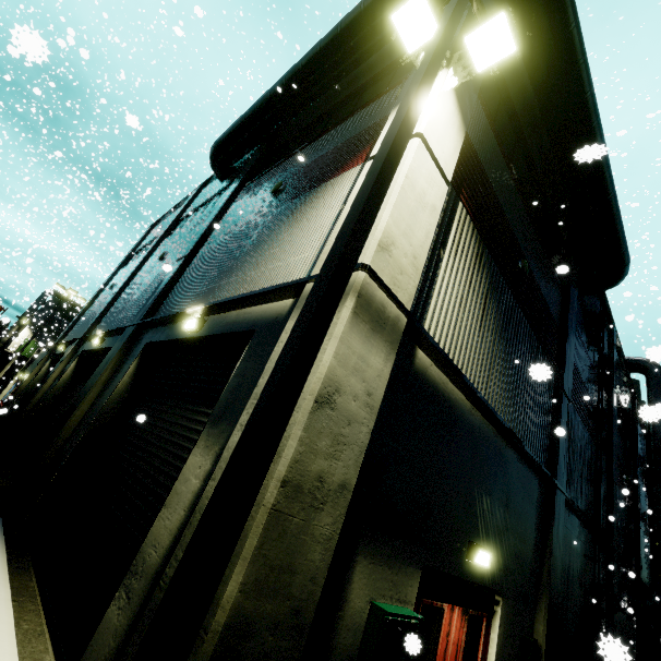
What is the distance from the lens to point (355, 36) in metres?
9.26

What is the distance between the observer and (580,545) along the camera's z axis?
407 inches

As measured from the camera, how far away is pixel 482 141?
7.04m

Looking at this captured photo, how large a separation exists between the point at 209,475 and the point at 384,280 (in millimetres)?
2910

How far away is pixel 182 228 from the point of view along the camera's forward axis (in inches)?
626

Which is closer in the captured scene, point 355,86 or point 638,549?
point 355,86

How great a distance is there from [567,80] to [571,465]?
10.4 meters

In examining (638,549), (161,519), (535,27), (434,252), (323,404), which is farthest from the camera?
(638,549)

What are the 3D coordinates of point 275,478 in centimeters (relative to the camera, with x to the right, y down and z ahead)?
(-45, 121, 289)

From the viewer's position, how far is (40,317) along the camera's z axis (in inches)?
2129

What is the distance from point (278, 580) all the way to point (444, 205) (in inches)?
215

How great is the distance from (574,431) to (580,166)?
795 centimetres

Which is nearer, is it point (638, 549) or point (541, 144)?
point (541, 144)

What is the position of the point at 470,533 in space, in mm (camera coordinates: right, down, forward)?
(2229, 3235, 5557)

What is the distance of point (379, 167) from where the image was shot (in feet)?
10.1

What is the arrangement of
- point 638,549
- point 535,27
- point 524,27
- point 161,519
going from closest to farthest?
point 161,519 → point 535,27 → point 524,27 → point 638,549

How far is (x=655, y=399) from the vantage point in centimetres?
1844

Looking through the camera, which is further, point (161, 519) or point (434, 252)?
point (434, 252)

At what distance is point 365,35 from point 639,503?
1017 inches

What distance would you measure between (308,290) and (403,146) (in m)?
1.90

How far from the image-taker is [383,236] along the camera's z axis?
13.4ft

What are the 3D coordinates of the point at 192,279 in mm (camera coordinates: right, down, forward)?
(-3666, -1350, 9318)

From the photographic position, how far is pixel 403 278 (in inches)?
170
